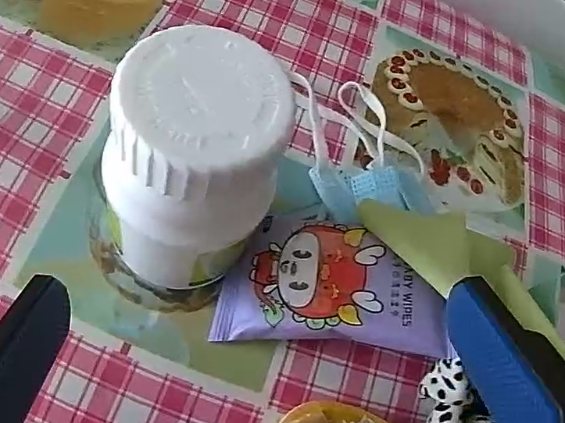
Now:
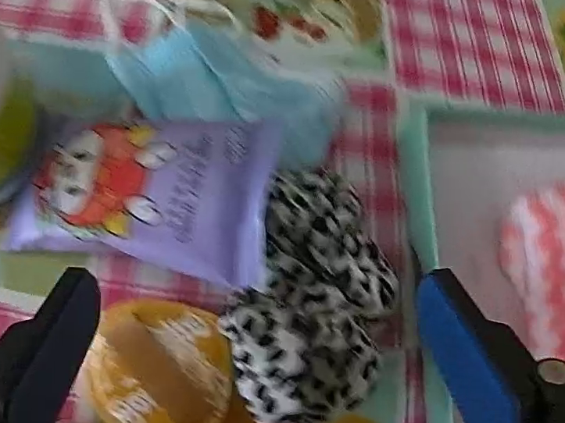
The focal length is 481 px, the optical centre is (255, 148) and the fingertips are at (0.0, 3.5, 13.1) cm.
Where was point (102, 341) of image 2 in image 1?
out of view
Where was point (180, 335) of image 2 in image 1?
out of view
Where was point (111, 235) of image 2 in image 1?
[344, 324]
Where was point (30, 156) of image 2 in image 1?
[244, 251]
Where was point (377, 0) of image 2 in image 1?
[522, 162]
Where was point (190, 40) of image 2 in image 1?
[393, 179]
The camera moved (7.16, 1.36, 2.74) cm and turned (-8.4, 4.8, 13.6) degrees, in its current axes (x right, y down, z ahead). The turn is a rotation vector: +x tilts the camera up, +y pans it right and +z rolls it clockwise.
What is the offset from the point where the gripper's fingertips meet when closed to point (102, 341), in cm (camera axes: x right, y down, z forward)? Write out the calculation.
Same point in image 1: out of view, so can't triangulate
Estimated depth ≈ 14.3 cm
Right of the camera ≈ -5.0 cm
Down from the camera ≈ 6.3 cm
From the fingertips = (right, down, depth) - fingertips = (-5.0, 6.3, 14.3) - (0.0, 3.5, 13.1) = (-5.0, 2.8, 1.2) cm
If I closed now, would that point be between the fingertips? no
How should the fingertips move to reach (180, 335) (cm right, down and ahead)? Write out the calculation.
Same point in image 1: out of view, so can't triangulate
Estimated depth ≈ 14.8 cm
Right of the camera ≈ -2.5 cm
Down from the camera ≈ 6.1 cm
From the fingertips = (right, down, depth) - fingertips = (-2.5, 6.1, 14.8) - (0.0, 3.5, 13.1) = (-2.5, 2.6, 1.7) cm
If I closed now, would that point be between the fingertips? no
